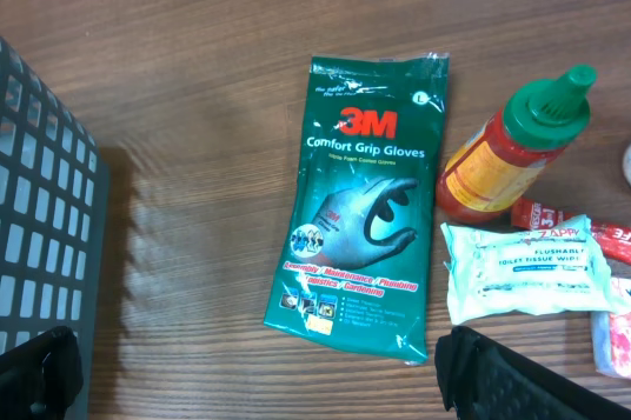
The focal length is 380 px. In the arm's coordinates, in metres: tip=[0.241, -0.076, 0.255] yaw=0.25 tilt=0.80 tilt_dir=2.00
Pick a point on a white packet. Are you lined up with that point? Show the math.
White packet: pixel (537, 273)
Spot straight below the gripper: (316, 344)
Gap right in the image ≈ 0.176 m
Gap up in the image ≈ 0.053 m
Image right, in the arm's axes = (cos(yaw), sin(yaw)) = (cos(0.25), sin(0.25)) = (0.969, 0.247)
Image up, in the arm's axes = (-sin(yaw), cos(yaw)) = (-0.247, 0.969)
Move = gap right · image right + gap up · image up = 0.176 · (0.969, 0.247) + 0.053 · (-0.247, 0.969) = (0.157, 0.095) m
Goal = tip + move = (0.241, -0.076) + (0.157, 0.095) = (0.398, 0.019) m
Length of the move = √(0.157² + 0.095²) = 0.184 m
Lined up (within 0.02 m)? 0.184 ≥ 0.02, so no
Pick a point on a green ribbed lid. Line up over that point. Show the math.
Green ribbed lid: pixel (548, 110)
Spot straight below the gripper: (316, 344)
Gap right in the image ≈ 0.140 m
Gap up in the image ≈ 0.124 m
Image right, in the arm's axes = (cos(yaw), sin(yaw)) = (cos(0.25), sin(0.25)) = (0.969, 0.247)
Image up, in the arm's axes = (-sin(yaw), cos(yaw)) = (-0.247, 0.969)
Move = gap right · image right + gap up · image up = 0.140 · (0.969, 0.247) + 0.124 · (-0.247, 0.969) = (0.105, 0.155) m
Goal = tip + move = (0.241, -0.076) + (0.105, 0.155) = (0.346, 0.079) m
Length of the move = √(0.105² + 0.155²) = 0.187 m
Lined up to begin with (within 0.02 m)? 0.187 ≥ 0.02, so no
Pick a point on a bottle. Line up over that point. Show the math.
Bottle: pixel (495, 167)
Spot straight below the gripper: (316, 344)
Gap right in the image ≈ 0.129 m
Gap up in the image ≈ 0.115 m
Image right, in the arm's axes = (cos(yaw), sin(yaw)) = (cos(0.25), sin(0.25)) = (0.969, 0.247)
Image up, in the arm's axes = (-sin(yaw), cos(yaw)) = (-0.247, 0.969)
Move = gap right · image right + gap up · image up = 0.129 · (0.969, 0.247) + 0.115 · (-0.247, 0.969) = (0.097, 0.143) m
Goal = tip + move = (0.241, -0.076) + (0.097, 0.143) = (0.338, 0.067) m
Length of the move = √(0.097² + 0.143²) = 0.173 m
Lined up to begin with (within 0.02 m)? 0.173 ≥ 0.02, so no
